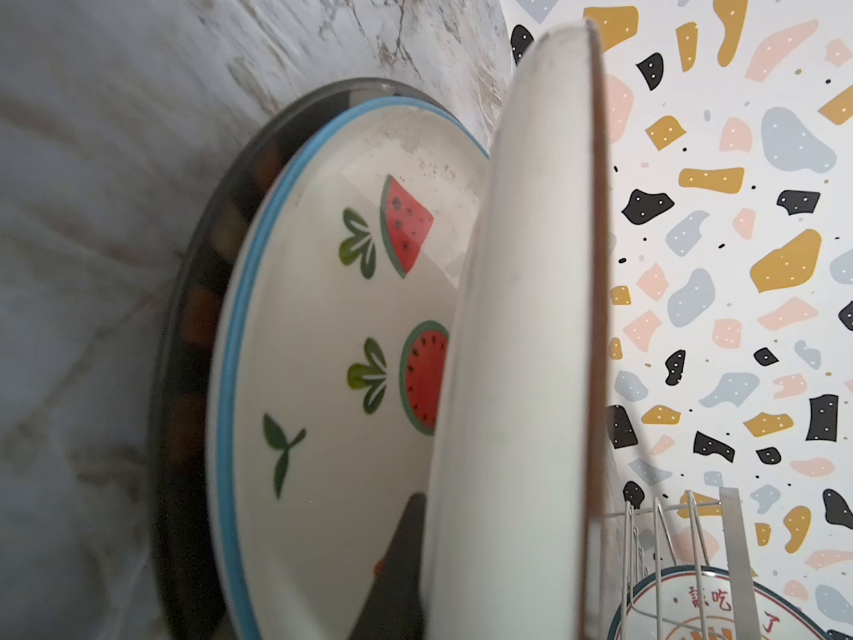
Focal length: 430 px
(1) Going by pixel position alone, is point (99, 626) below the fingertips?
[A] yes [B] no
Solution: A
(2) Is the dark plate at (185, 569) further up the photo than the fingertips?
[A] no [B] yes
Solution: A
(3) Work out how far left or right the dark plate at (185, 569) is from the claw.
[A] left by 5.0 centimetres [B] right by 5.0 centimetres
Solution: A
